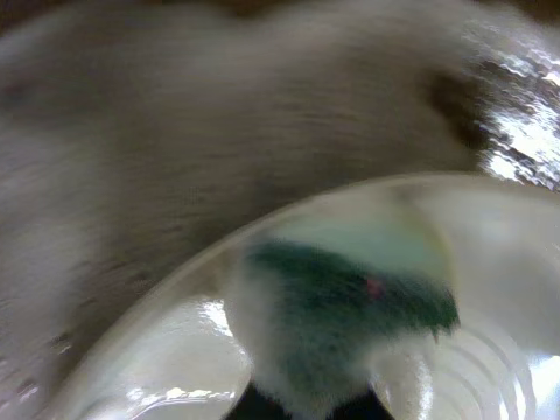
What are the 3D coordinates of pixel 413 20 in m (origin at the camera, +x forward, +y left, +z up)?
(0.087, -0.032, 0.045)

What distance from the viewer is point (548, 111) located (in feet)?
0.322

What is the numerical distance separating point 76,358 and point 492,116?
0.119 meters

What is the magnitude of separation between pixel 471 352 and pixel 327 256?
5.9cm

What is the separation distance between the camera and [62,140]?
81mm

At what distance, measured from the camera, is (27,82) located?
0.254ft

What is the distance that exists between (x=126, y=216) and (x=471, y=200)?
0.278 feet

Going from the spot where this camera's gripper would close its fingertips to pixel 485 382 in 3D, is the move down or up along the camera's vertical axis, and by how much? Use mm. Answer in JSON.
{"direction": "down", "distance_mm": 18}

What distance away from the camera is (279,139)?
88mm

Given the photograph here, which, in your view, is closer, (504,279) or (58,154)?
(58,154)

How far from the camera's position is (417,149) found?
94mm

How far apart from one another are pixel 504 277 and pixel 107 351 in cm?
10.4

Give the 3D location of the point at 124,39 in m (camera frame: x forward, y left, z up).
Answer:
(0.079, 0.031, 0.034)

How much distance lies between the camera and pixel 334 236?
0.278 feet

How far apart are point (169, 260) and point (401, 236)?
5.5 centimetres

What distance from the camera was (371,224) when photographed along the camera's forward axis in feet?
0.287

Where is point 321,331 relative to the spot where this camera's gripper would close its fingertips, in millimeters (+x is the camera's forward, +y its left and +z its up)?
(-15, -1, 8)

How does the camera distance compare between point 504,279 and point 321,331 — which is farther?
point 504,279

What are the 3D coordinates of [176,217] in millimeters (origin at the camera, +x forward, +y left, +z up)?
(88, 23, -2)

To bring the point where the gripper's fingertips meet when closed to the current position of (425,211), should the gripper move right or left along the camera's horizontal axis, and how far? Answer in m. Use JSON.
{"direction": "right", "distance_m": 0.029}

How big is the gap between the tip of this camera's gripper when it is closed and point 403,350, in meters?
0.026

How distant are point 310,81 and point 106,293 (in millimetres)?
67

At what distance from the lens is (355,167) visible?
9.2 centimetres

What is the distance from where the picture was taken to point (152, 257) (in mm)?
89
